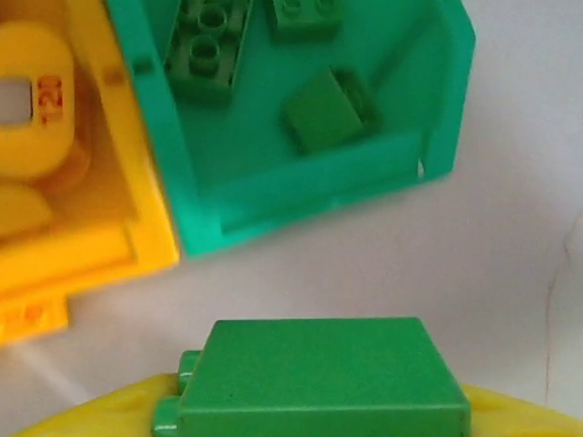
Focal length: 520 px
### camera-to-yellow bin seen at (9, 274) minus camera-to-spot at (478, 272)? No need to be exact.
roughly -3 inches

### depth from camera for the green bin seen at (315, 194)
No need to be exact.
roughly 8 inches

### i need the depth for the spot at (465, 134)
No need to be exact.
roughly 10 inches

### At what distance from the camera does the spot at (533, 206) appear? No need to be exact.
roughly 10 inches

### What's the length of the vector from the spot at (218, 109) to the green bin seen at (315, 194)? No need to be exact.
roughly 3 inches

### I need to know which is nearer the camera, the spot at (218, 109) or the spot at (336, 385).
the spot at (336, 385)

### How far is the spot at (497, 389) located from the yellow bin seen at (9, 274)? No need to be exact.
roughly 8 inches

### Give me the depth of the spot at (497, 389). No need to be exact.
roughly 10 inches

